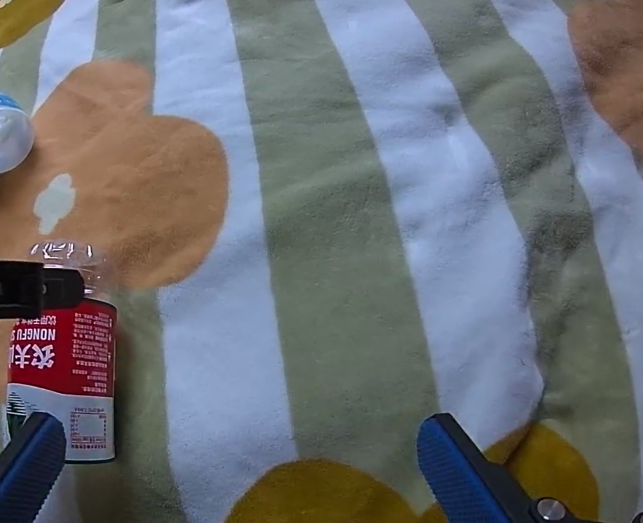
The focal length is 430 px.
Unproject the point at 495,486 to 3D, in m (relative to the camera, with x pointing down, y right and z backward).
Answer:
(0.048, 0.041, -0.080)

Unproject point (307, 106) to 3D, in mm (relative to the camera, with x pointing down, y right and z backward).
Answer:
(-100, -6, -261)

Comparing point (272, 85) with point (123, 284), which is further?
point (272, 85)

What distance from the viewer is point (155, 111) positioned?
274 mm

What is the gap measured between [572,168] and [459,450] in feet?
0.728

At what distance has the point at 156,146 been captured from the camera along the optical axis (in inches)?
10.34

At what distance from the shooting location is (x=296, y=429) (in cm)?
19.9

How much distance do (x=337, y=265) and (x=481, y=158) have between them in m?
0.111

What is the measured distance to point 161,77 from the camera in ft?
0.936

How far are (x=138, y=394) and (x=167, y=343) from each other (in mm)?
34

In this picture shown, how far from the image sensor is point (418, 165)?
242mm

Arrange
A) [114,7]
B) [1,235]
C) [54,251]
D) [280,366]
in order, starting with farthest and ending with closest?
[114,7] > [1,235] > [54,251] > [280,366]

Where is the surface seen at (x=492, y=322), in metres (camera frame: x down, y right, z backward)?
(0.030, 0.090, -0.207)

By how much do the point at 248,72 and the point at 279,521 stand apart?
0.281 m

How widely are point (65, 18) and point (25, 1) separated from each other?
0.115m

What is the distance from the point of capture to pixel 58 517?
0.190m

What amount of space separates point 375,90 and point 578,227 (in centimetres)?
15.4

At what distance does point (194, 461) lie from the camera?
0.198m

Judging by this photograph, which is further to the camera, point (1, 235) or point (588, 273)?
point (1, 235)

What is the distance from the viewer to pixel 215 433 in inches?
7.92

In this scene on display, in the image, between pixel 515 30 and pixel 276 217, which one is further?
pixel 515 30

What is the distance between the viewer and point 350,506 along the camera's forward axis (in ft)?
0.608

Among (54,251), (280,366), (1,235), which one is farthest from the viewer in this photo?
(1,235)
